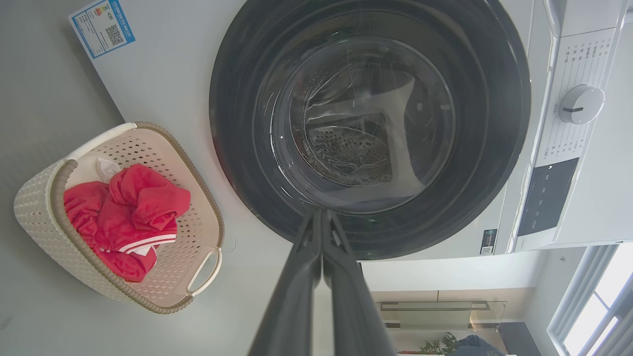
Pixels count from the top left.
1. Let me know the depth of pixel (440, 91). Answer in a sentence.
Its depth is about 0.369 m.
2. Can you measure pixel (440, 91) to pixel (441, 95)? Tell me briefly.
Best guess: 0.006 m.
3. From this vantage point, how far off is pixel (316, 190)? Tell me briefly.
Looks like 0.491 m.
4. What's the camera depth reading for pixel (220, 213)? Answer in a sentence.
It's roughly 0.521 m from the lens.
5. What depth does the camera see pixel (441, 95) at? Tell me briefly.
Around 0.371 m.
6. Can you estimate how far pixel (220, 213) is from pixel (316, 190)? Tell me briefly.
Best guess: 0.215 m.
